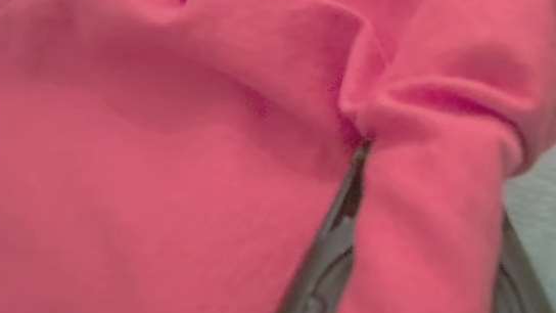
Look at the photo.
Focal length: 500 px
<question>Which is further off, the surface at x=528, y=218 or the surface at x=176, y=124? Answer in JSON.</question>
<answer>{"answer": "surface at x=528, y=218"}</answer>
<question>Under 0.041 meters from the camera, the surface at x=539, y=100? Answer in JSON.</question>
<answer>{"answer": false}</answer>
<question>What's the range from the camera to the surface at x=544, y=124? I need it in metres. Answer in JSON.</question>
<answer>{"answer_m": 0.078}</answer>
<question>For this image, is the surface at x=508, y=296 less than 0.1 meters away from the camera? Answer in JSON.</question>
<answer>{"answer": true}</answer>
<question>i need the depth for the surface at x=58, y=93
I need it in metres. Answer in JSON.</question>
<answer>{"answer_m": 0.141}</answer>
